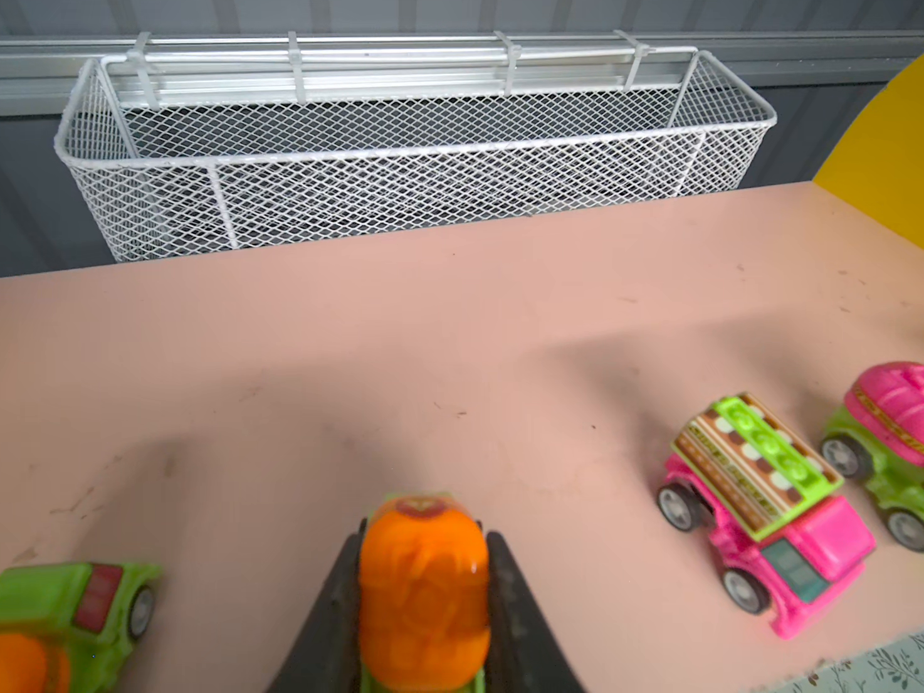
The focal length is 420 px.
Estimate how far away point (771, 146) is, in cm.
43.2
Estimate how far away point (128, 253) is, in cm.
20.9
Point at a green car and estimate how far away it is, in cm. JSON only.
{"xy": [60, 606], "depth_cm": 8.8}
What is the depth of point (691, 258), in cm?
22.3
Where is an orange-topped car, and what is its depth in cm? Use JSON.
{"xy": [422, 606], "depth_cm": 7.5}
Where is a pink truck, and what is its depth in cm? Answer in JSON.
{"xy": [764, 513], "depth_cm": 10.6}
